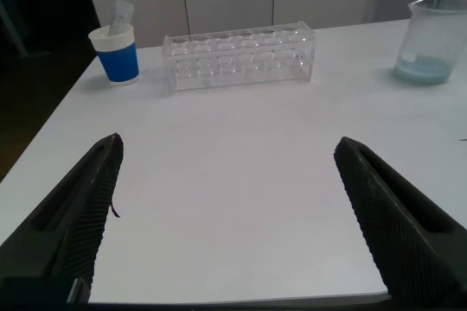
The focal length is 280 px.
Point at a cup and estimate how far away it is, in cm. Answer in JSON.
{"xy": [116, 48], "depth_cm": 47.2}
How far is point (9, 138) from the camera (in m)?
1.882
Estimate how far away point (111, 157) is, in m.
0.110
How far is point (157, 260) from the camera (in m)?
0.248
